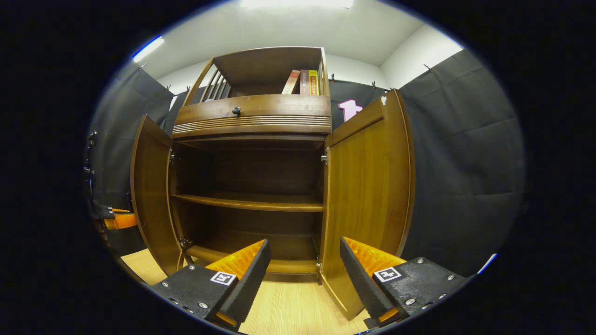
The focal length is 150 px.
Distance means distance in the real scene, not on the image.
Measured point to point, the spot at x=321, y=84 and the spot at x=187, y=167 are 0.72 meters apart.
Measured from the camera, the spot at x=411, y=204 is 0.13 meters away.
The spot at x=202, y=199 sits 0.41 meters from the camera.
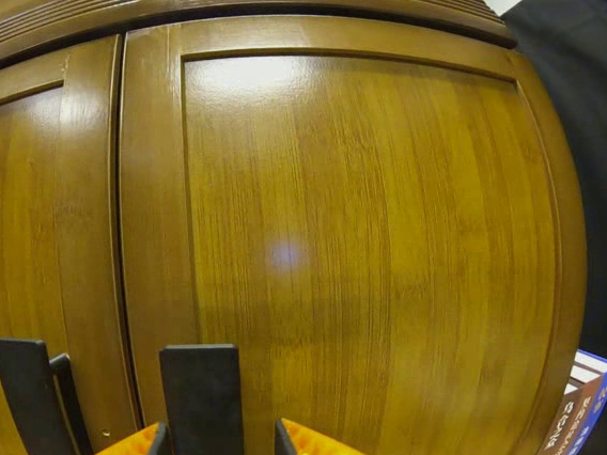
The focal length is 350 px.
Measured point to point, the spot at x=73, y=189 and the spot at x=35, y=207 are 0.03 meters apart.
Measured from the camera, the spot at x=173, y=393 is 0.12 meters away.
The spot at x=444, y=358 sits 0.17 meters from the camera.
